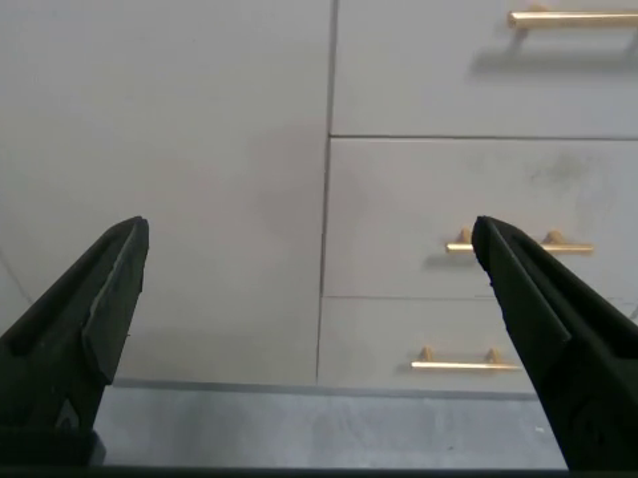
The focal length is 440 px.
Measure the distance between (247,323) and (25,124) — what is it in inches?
13.86

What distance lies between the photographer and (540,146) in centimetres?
41.9

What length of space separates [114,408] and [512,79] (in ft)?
2.491

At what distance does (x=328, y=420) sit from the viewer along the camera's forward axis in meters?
0.730

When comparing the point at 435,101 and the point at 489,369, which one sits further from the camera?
the point at 489,369

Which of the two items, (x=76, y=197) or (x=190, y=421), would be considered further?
(x=190, y=421)

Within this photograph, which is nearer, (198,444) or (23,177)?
(23,177)

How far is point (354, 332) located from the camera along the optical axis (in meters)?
0.601

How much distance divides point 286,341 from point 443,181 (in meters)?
0.319

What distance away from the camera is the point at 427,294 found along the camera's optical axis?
1.804ft

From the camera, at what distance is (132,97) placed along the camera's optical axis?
0.373 m

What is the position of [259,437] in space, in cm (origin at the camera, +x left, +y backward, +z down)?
(9.8, -70.5, 32.6)

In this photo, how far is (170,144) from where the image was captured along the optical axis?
0.404 meters

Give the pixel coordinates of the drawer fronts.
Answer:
(496,211)

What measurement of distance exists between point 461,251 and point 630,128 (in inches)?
7.16

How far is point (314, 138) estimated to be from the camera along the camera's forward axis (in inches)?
15.89

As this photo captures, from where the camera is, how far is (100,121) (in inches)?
15.21

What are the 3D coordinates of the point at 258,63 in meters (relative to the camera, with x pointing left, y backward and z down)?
(0.051, -0.356, -0.145)
